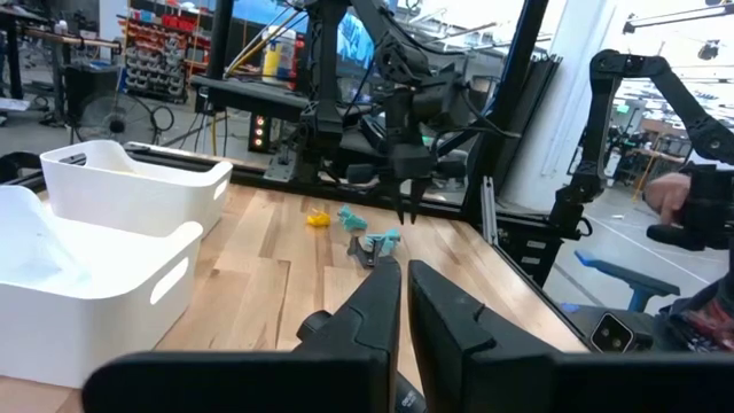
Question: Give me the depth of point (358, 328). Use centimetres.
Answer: 6.5 centimetres.

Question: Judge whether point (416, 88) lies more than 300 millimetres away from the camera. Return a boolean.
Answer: True

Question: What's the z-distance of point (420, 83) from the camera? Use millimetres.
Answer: 493 millimetres.

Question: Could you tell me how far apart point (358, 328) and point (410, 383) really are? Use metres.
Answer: 0.263 metres.

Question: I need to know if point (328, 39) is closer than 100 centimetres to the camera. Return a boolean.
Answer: True

